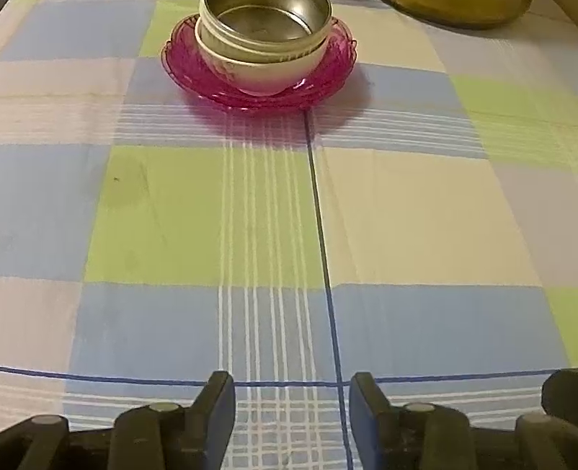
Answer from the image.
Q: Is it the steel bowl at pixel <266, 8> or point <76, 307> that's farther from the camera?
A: the steel bowl at pixel <266, 8>
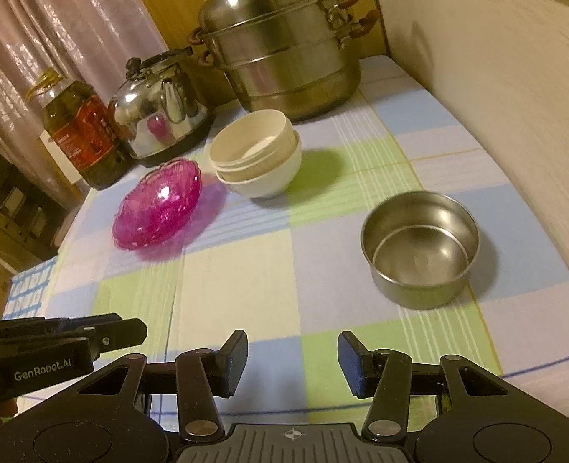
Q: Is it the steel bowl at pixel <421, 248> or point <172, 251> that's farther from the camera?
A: point <172, 251>
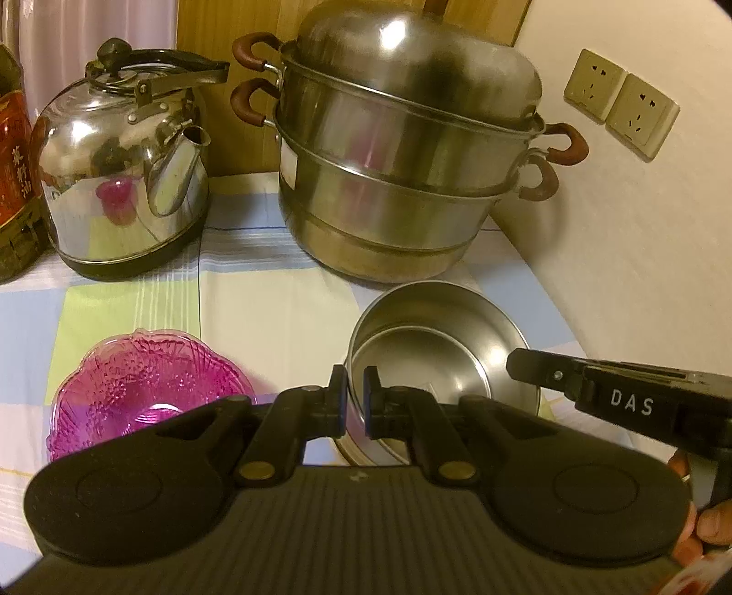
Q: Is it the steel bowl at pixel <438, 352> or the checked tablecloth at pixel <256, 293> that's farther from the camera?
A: the checked tablecloth
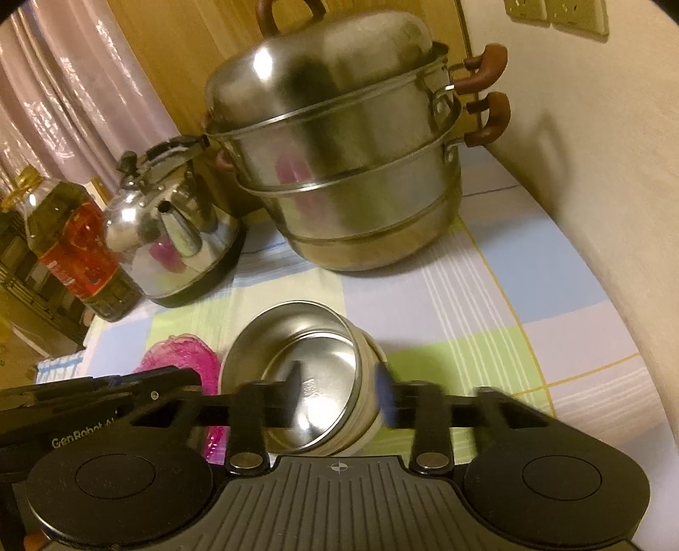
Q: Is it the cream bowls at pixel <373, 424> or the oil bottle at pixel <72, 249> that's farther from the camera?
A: the oil bottle
